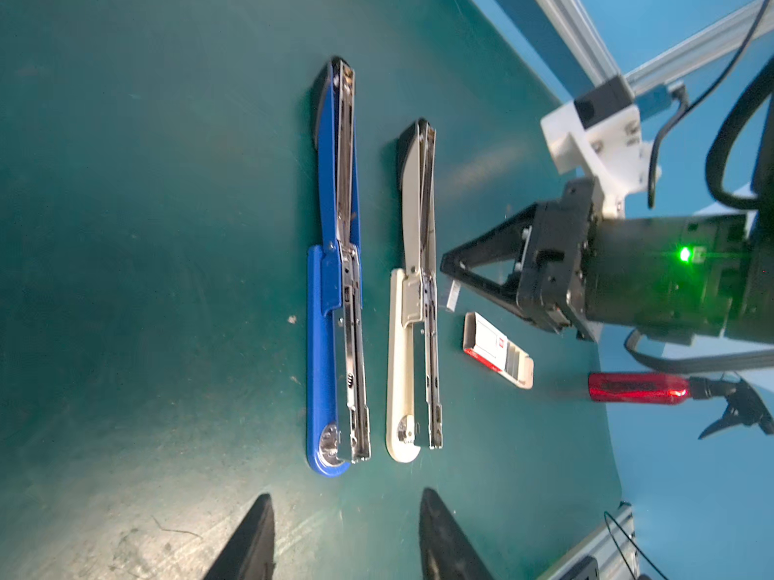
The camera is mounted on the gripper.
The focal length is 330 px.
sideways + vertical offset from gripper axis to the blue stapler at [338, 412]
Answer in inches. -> 0.1 in to the left / 2.5 in down
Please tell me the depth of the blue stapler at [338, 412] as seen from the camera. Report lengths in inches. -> 8.5 in
